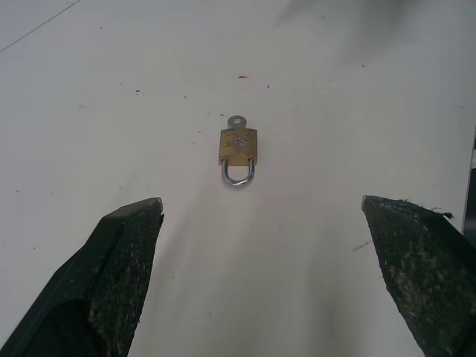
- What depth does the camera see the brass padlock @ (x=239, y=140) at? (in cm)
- about 16.9 centimeters
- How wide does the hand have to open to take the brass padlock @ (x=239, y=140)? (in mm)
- about 21 millimeters
